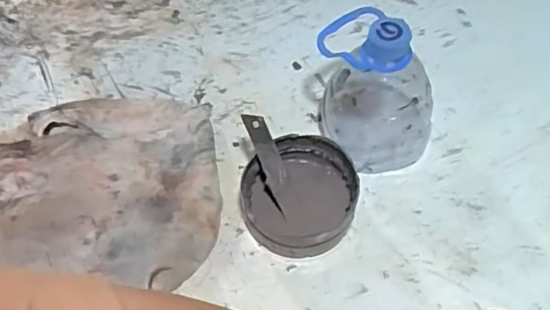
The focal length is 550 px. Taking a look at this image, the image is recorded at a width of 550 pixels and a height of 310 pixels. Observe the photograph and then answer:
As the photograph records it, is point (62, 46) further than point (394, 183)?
Yes

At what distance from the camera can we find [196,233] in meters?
0.43

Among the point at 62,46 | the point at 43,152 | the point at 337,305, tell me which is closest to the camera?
the point at 337,305

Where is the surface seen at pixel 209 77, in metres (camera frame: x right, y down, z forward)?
(-0.066, -0.078, 0.553)

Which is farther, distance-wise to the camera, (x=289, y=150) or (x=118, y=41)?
(x=118, y=41)

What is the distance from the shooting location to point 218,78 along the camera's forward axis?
1.804 ft

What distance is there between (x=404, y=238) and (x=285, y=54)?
23.1 cm

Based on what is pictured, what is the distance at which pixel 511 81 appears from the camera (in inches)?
21.60

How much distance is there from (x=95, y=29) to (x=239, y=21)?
158 millimetres

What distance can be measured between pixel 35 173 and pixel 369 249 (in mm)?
286

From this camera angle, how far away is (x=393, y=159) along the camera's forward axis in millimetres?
486

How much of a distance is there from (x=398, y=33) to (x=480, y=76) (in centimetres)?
19.0

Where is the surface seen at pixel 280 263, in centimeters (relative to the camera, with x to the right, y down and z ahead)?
(0.4, 8.7, 43.7)

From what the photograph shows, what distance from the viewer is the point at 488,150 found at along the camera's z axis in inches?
19.54

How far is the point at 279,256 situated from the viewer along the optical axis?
1.438ft

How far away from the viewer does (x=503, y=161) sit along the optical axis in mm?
491

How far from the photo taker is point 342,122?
513 millimetres

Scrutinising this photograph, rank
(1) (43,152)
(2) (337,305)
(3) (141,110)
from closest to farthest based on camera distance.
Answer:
(2) (337,305) < (1) (43,152) < (3) (141,110)

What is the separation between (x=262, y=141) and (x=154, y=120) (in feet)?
0.40

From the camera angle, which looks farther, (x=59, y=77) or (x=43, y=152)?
(x=59, y=77)

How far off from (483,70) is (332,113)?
6.76 inches

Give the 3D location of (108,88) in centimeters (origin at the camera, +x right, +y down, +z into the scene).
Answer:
(-16.8, -6.7, 55.3)

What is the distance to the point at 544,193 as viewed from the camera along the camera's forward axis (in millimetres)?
474
